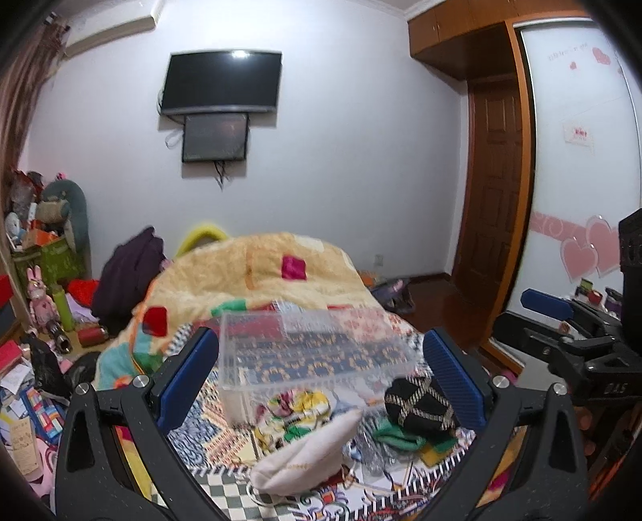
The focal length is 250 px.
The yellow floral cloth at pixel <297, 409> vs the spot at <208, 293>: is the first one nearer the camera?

Yes.

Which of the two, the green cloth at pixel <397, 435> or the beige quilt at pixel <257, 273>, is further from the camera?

Looks like the beige quilt.

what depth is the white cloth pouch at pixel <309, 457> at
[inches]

That's 5.8 in.

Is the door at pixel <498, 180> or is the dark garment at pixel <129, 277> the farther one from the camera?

The door is more distant.

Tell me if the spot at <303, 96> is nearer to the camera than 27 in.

No.

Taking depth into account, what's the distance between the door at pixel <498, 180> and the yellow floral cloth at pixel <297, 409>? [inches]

85.9 in

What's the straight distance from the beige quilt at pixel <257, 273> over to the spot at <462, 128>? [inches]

Just about 90.5 in.

